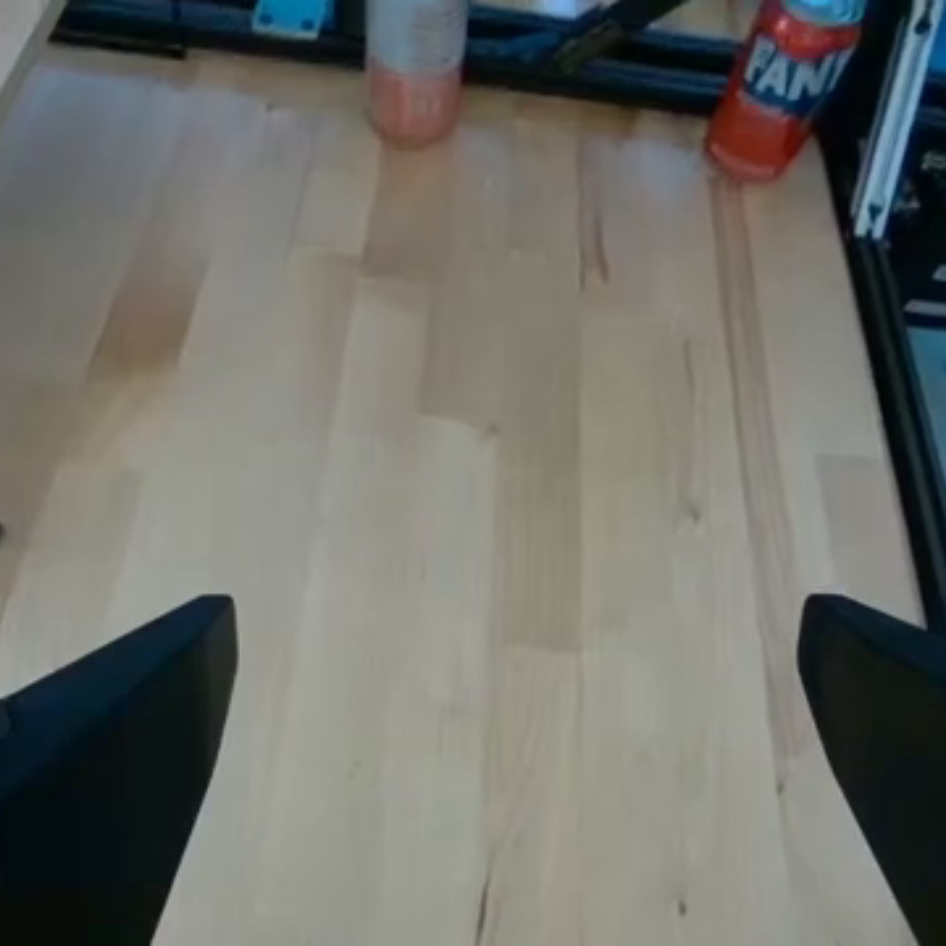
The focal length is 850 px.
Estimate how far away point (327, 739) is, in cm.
39.2
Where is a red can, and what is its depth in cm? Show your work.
Pixel: (776, 88)
Endpoints: (739, 61), (822, 99)
Span in the image = sqrt((822 - 739)**2 + (99 - 61)**2) = 91 px
Physical span ~ 5.9 cm
Depth = focal length * physical span / span in the image = 850 * 5.9 / 91 = 55.1 cm
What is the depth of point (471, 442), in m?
0.479
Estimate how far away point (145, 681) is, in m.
0.081
